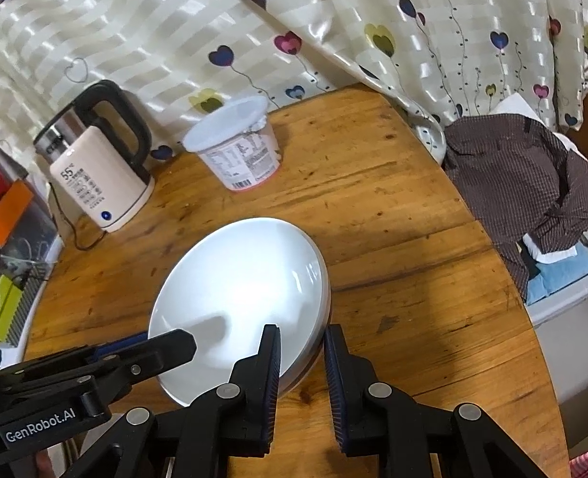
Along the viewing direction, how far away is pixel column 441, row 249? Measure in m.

approximately 0.221 m

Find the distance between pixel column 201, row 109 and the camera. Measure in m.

approximately 0.518 m

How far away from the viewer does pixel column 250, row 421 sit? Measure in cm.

approximately 6.7 cm

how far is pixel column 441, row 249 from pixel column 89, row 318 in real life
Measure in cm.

approximately 45.3 cm

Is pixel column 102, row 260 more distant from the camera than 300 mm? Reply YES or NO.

YES

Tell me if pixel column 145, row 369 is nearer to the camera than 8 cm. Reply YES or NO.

NO

